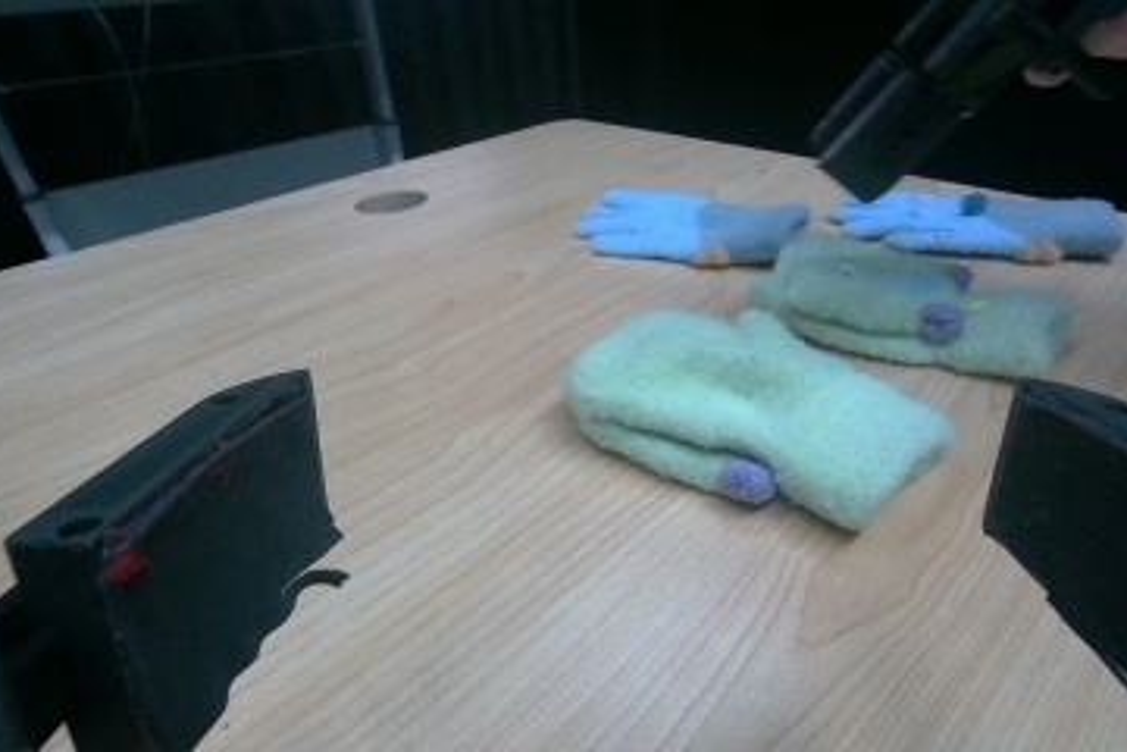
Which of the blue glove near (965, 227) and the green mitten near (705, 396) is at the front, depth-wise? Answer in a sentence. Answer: Checking the blue glove near (965, 227) against the green mitten near (705, 396), the one with less depth is the green mitten.
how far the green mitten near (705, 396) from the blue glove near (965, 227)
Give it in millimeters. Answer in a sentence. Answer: The distance from the green mitten near (705, 396) to the blue glove near (965, 227) is 228 mm.
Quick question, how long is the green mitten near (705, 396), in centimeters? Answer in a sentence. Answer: At full length, the green mitten near (705, 396) measures close to 10.3 cm.
